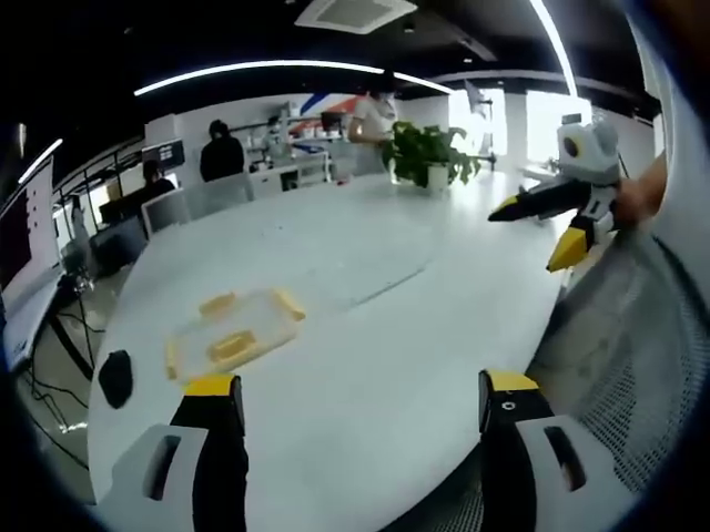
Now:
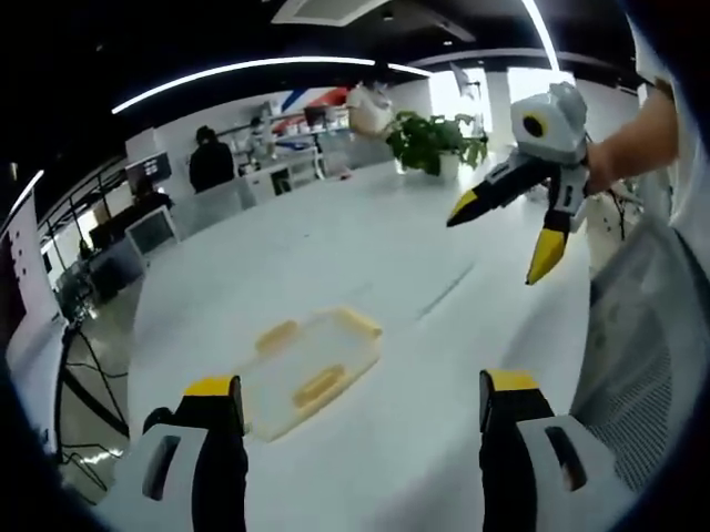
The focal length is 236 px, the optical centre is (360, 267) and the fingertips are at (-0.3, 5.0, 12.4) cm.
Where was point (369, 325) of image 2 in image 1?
[293, 307]
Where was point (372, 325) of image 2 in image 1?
[294, 307]
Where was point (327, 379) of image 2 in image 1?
[237, 342]
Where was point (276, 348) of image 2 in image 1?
[217, 315]
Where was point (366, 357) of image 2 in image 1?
[283, 333]
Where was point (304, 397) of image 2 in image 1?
[216, 353]
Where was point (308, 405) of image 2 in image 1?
[222, 361]
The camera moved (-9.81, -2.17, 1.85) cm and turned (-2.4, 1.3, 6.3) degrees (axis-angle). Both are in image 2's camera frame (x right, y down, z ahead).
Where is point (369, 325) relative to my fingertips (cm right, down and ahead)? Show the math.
In image 1: (293, 307)
Lens distortion: small
Corrected for the turn = (293, 307) rotated by (2.4, -1.3, -6.3) degrees = (292, 305)
Disparity in x = 292 - 369 = -77 px
Pixels from centre = 292 - 360 = -68 px
Depth = (focal length · move right - pixels from centre · move ahead) / disparity = (236 · (-9.81) - (-68) · 1.85) / (-77) = (-2315.16 - (-125.8)) / (-77) = -2189.36 / (-77) = 28.4 cm
Right of the camera = (x - centre x) · depth / focal length = (369 - 360) · 28.4 / 236 = 1.1 cm
Down from the camera = (y - centre y) · depth / focal length = (325 - 267) · 28.4 / 236 = 7.0 cm
Offset = (right, down, depth) - fingertips = (1.1, 7.0, 28.4) - (-0.3, 5.0, 12.4) = (1.4, 2.0, 16.0) cm
Would the fingertips close on that exact spot? no
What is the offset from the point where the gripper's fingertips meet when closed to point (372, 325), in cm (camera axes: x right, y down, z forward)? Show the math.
In image 1: (294, 307)
Lens distortion: small
Corrected for the turn = (294, 307) rotated by (2.4, -1.3, -6.3) degrees = (293, 304)
Disparity in x = 293 - 372 = -79 px
Pixels from centre = 293 - 360 = -67 px
Depth = (focal length · move right - pixels from centre · move ahead) / disparity = (236 · (-9.81) - (-67) · 1.85) / (-79) = (-2315.16 - (-123.95)) / (-79) = -2191.21 / (-79) = 27.7 cm
Right of the camera ≈ 1.3 cm
Down from the camera ≈ 7.0 cm
Offset = (right, down, depth) - fingertips = (1.3, 7.0, 27.7) - (-0.3, 5.0, 12.4) = (1.6, 2.0, 15.3) cm
Would the fingertips close on that exact spot? no
